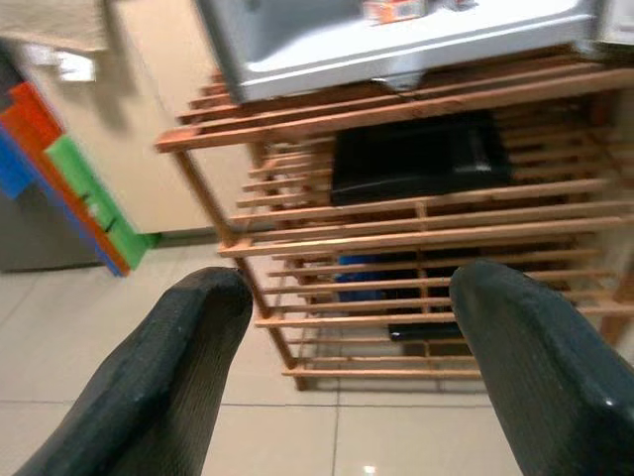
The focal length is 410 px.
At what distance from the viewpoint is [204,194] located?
0.556 meters

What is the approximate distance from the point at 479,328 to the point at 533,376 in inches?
0.87

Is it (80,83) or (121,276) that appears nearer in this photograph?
(80,83)

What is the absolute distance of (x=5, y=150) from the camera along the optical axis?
1.024 meters

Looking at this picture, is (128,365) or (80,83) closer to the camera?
(128,365)

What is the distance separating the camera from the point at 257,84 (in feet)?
1.584

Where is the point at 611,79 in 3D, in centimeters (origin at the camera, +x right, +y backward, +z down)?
(27.3, -37.6, -14.7)

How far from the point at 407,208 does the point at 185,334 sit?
525 mm

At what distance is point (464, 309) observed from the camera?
0.098m

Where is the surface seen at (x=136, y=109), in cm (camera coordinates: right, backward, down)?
(-43.9, -95.6, -30.3)

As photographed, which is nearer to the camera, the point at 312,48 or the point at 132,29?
the point at 312,48

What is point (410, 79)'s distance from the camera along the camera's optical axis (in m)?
0.457

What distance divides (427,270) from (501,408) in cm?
68.0

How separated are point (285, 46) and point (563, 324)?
514 mm

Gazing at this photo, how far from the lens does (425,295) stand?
73.0cm

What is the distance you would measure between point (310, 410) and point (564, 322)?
836mm

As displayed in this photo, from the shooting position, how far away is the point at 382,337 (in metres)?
0.871

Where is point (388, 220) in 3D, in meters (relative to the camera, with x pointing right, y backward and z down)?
(0.099, -0.587, -0.024)

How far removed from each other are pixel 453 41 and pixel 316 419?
2.330ft

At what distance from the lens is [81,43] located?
0.847 meters

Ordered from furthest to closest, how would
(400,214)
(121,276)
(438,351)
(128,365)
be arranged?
1. (121,276)
2. (438,351)
3. (400,214)
4. (128,365)

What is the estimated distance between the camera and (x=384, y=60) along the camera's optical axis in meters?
0.447

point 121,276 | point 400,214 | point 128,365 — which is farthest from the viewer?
point 121,276
